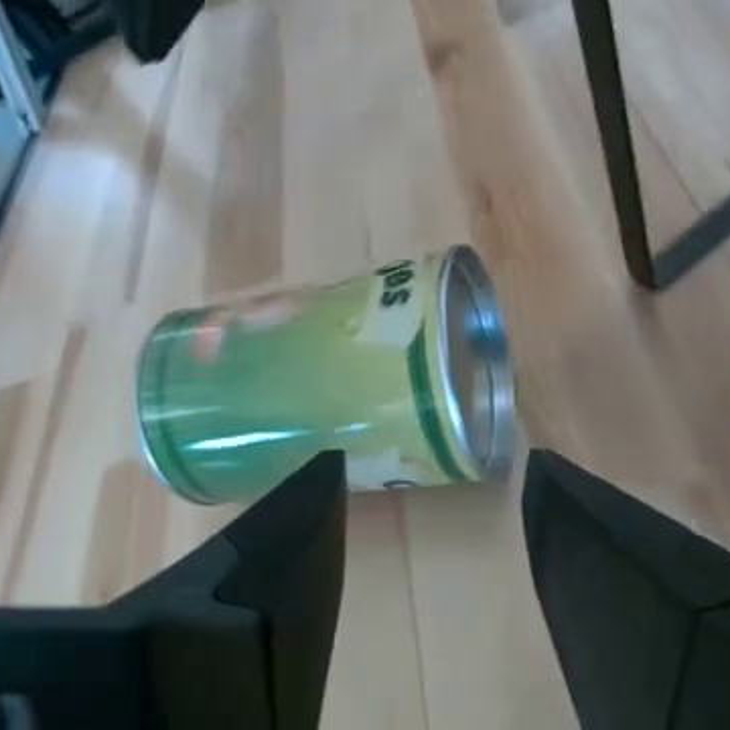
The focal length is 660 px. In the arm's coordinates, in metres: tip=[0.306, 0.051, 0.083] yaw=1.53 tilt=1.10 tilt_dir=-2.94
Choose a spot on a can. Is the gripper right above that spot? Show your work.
Can: pixel (329, 396)
Going straight down, the gripper lands at: (563, 639)
Gap right in the picture ~ -0.039 m
Gap up in the picture ~ 0.049 m
Picture right, in the arm's axes = (cos(yaw), sin(yaw)) = (cos(1.53), sin(1.53)) = (0.041, 0.999)
Picture up, in the arm's axes = (-sin(yaw), cos(yaw)) = (-0.999, 0.041)
Move = gap right * picture right + gap up * picture up = -0.039 * (0.041, 0.999) + 0.049 * (-0.999, 0.041) = (-0.051, -0.037) m
Goal = tip + move = (0.306, 0.051) + (-0.051, -0.037) = (0.255, 0.014) m
Distance to move = sqrt((-0.051)**2 + (-0.037)**2) = 0.063 m
Lined up (within 0.02 m)? 0.063 >= 0.02, so no
